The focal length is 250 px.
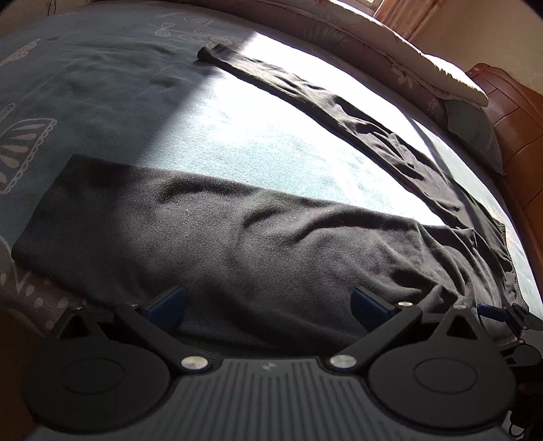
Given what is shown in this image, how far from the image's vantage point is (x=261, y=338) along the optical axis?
0.500 feet

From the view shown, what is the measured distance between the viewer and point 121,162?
0.181 m

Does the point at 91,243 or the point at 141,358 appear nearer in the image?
the point at 141,358

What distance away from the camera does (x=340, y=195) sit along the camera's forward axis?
26.2 cm

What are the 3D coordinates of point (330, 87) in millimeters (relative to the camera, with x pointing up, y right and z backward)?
(304, 132, -469)

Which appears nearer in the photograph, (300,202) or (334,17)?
(300,202)

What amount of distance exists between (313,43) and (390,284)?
90.3cm

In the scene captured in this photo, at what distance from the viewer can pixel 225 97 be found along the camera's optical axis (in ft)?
0.943

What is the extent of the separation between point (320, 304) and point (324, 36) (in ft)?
3.111

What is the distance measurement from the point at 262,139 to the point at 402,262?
0.196 m

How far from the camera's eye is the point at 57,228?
0.436ft

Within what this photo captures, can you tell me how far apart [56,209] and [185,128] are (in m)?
0.147

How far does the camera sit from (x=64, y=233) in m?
0.134

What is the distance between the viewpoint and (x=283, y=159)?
257mm

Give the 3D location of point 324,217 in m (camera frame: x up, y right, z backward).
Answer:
(0.011, 0.050, -0.224)

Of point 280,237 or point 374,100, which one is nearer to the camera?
point 280,237

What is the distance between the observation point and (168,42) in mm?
349

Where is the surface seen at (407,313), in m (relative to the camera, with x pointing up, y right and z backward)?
(-0.031, 0.052, -0.081)

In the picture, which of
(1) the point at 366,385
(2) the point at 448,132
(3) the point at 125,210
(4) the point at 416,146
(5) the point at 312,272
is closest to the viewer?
(1) the point at 366,385

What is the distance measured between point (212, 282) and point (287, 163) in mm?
151

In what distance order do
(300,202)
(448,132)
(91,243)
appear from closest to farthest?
(91,243)
(300,202)
(448,132)

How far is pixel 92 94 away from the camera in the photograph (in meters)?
0.212

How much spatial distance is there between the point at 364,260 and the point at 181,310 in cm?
16.5
